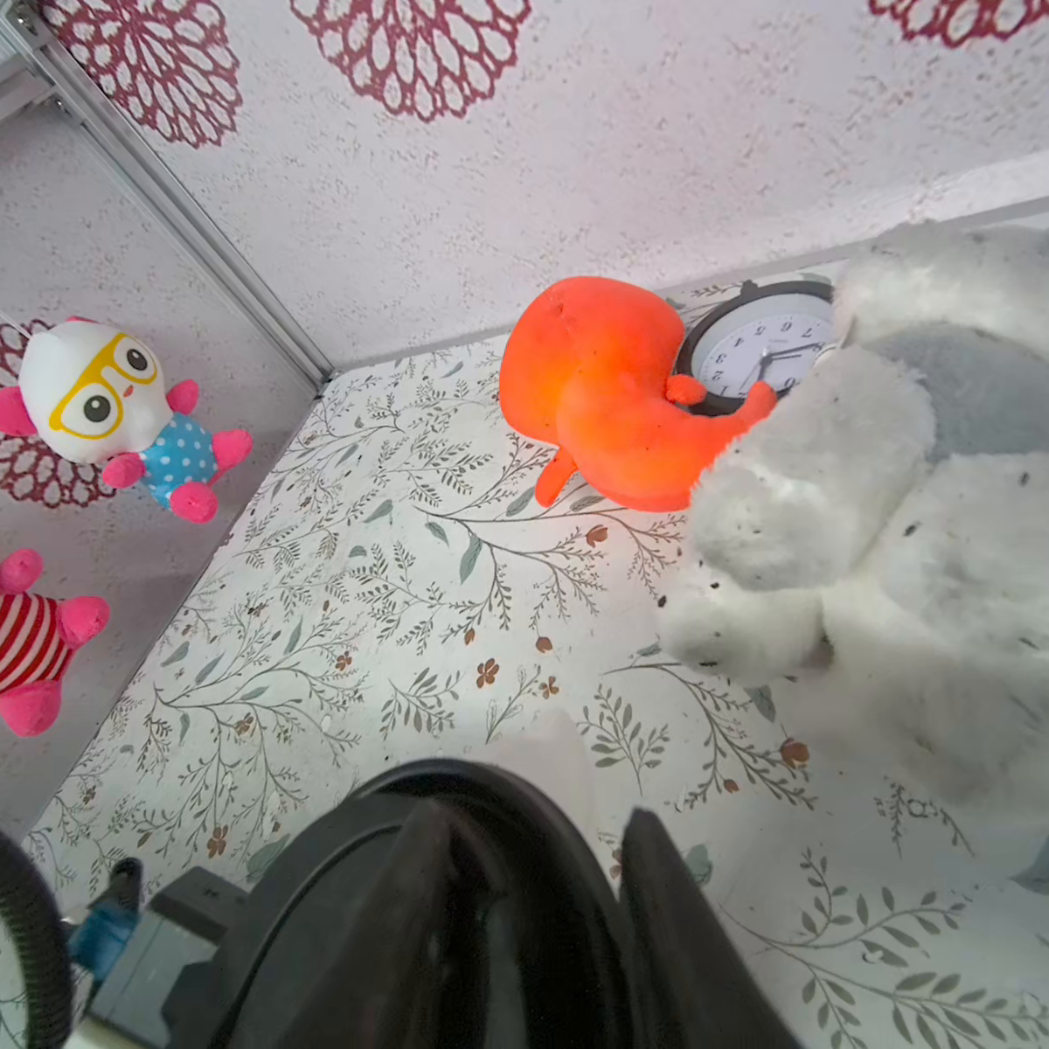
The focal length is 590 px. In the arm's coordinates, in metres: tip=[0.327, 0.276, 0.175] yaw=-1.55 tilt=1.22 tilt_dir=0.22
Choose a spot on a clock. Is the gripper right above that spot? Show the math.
Clock: pixel (766, 333)
Spot straight below the gripper: (552, 855)
Offset right in the picture ~ 0.076 m
Offset up in the picture ~ 0.301 m
Picture right, in the arm's axes = (cos(yaw), sin(yaw)) = (cos(-1.55), sin(-1.55)) = (0.021, -1.000)
Picture up, in the arm's axes = (-sin(yaw), cos(yaw)) = (1.000, 0.021)
Move = offset right * picture right + offset up * picture up = 0.076 * (0.021, -1.000) + 0.301 * (1.000, 0.021) = (0.303, -0.070) m
Goal = tip + move = (0.327, 0.276) + (0.303, -0.070) = (0.630, 0.206) m
Length of the move = sqrt(0.303**2 + (-0.070)**2) = 0.311 m
Lined up (within 0.02 m)? 0.311 >= 0.02, so no
